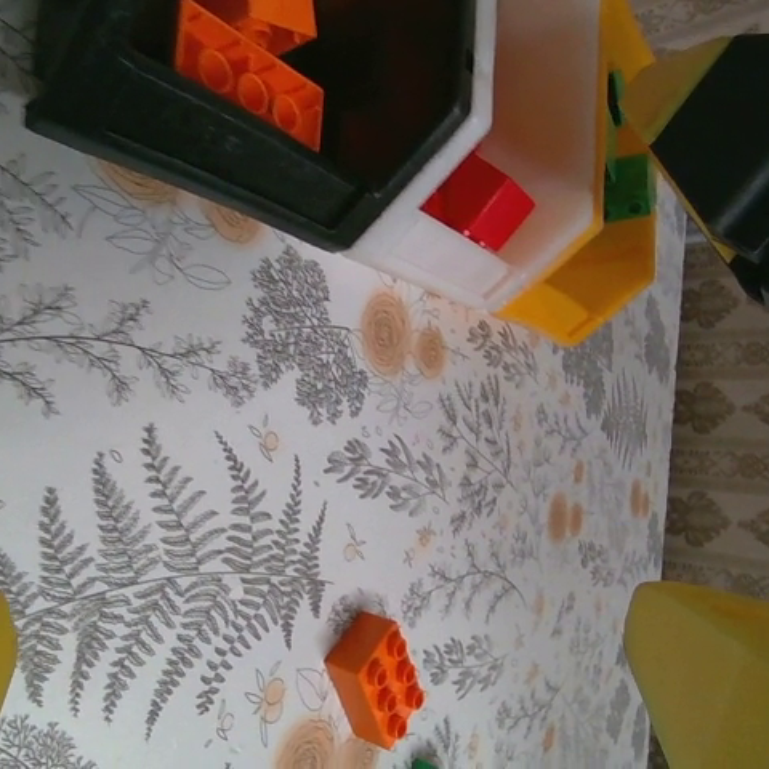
| remaining stroke from the jaw tips to the orange lego at (374,673) | 11.2 centimeters |
| forward end effector travel left to the green lego at (630,196) | 30.5 centimeters |
| lateral correction for the green lego at (630,196) | right: 18.4 centimeters |
| TCP aim correction toward the red lego at (481,201) | right: 7.5 centimeters; up: 2.4 centimeters |
| end effector lateral offset to the orange lego at (374,673) | right: 2.5 centimeters |
